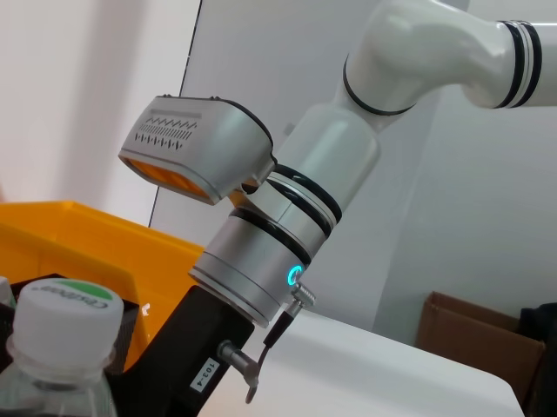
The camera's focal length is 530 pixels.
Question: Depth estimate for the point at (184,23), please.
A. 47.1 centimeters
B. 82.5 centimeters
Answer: B.

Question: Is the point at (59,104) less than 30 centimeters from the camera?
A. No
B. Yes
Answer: A.

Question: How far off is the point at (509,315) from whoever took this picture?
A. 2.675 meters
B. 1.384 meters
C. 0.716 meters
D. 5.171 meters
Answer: A.

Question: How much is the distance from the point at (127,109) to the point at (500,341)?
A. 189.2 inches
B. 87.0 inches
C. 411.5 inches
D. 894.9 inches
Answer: B.

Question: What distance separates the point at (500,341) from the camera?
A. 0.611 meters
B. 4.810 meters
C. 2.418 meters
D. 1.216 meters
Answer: C.

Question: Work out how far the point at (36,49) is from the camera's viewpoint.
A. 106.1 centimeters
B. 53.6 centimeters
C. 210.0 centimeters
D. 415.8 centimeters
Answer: B.

